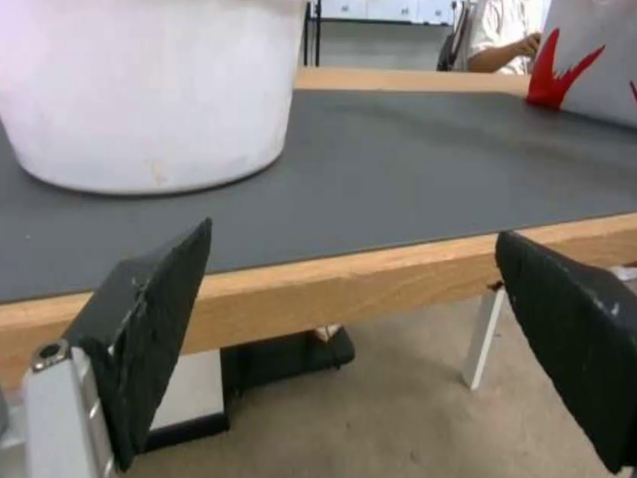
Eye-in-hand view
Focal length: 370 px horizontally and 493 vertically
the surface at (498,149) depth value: 39.6 cm
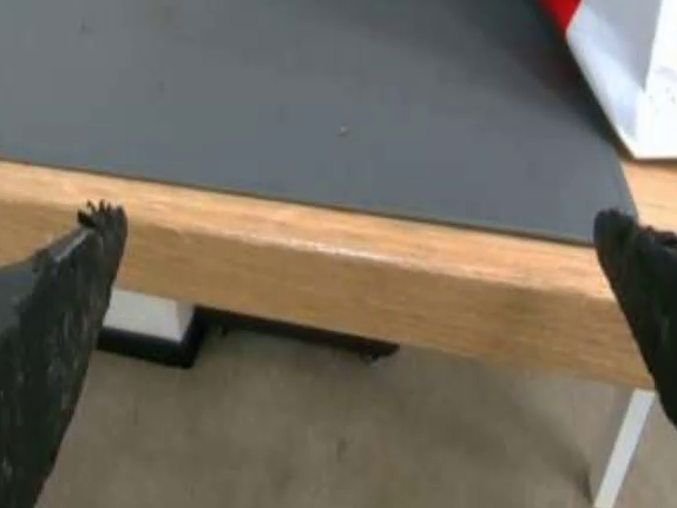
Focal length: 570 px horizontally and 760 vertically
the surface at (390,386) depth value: 119.8 cm
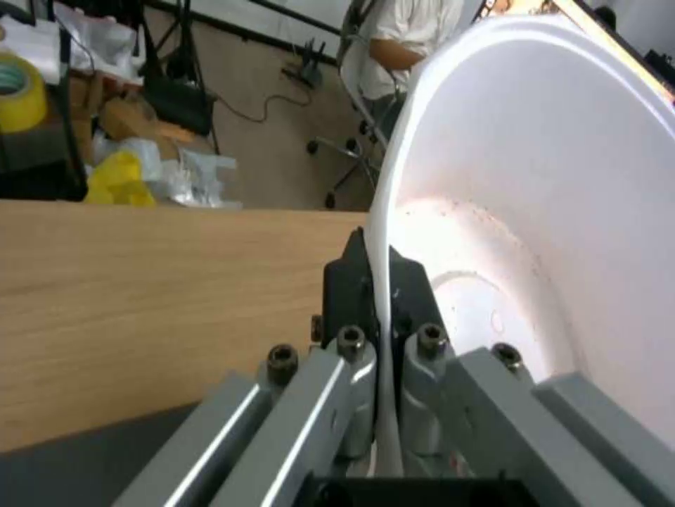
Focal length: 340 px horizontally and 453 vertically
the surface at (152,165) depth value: 142.2 cm
